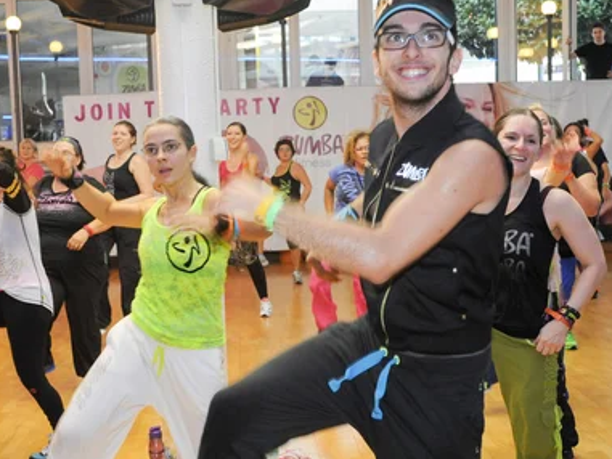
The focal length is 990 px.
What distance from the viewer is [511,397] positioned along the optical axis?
12.8 feet

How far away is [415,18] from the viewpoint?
2.57m

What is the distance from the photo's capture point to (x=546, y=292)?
402 cm

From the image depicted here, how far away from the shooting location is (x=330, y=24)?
17.4 meters

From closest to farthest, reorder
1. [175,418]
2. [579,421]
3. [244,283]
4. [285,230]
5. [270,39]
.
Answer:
1. [285,230]
2. [175,418]
3. [579,421]
4. [244,283]
5. [270,39]

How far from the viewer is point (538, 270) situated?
13.2 ft

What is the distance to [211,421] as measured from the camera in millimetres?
2591

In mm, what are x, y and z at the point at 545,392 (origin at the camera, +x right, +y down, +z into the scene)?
(925, 631, 3832)

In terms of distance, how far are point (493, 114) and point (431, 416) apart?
1212 centimetres

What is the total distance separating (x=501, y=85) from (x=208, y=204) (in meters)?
12.3

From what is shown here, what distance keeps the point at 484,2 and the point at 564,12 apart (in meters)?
1.90

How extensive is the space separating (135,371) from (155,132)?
35.7 inches

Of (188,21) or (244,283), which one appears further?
(244,283)

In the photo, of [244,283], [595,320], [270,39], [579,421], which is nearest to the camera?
[579,421]

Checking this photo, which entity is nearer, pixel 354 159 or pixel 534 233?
pixel 534 233

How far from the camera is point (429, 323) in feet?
8.16

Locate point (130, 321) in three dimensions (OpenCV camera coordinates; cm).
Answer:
(-64, 34, 361)

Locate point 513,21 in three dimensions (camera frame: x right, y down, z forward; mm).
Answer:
(3595, -3608, 17434)

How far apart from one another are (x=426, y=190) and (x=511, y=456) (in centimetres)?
324

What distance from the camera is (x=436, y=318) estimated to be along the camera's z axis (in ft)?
8.15

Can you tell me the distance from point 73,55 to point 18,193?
13.3 metres

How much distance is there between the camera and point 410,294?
2.49 meters

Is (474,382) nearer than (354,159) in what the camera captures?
Yes
